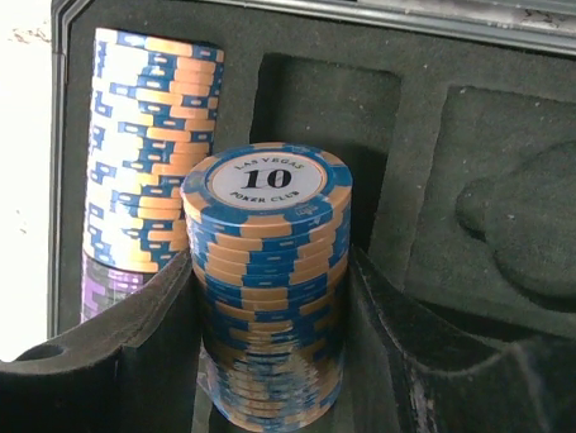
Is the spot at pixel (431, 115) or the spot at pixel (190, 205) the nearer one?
The spot at pixel (190, 205)
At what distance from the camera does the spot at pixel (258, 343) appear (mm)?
118 mm
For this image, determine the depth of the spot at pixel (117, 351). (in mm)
77 mm
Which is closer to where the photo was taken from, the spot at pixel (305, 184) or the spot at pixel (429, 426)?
The spot at pixel (429, 426)
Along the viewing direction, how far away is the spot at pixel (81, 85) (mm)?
155 mm
